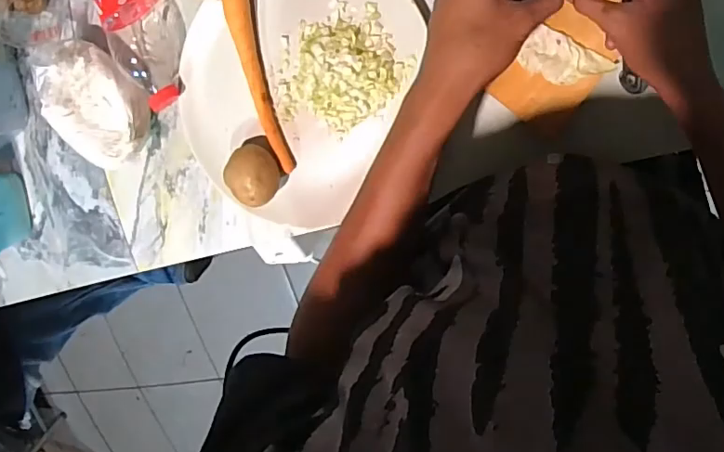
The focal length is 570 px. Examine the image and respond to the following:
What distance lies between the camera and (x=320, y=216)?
55.7 cm

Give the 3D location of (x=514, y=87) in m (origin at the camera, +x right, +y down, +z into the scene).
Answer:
(0.127, -0.118, 0.464)

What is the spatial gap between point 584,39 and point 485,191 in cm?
16.2

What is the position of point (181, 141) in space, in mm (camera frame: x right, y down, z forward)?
(-195, -82, 578)

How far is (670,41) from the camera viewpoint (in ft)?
1.047

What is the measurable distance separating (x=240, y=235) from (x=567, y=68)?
1.202ft

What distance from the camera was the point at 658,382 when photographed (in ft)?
0.695

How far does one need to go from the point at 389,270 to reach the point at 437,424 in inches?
7.02

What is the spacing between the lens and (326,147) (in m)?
0.532

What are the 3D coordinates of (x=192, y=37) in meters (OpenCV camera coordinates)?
(-0.176, -0.172, 0.519)

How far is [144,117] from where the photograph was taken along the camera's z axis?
1.804 ft

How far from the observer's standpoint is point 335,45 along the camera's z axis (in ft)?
1.588

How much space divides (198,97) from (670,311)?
0.457 m

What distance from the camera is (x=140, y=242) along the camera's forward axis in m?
0.632

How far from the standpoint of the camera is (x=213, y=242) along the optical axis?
61.2cm

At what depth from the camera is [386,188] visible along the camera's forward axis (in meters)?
0.390

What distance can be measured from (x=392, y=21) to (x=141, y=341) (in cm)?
175.0
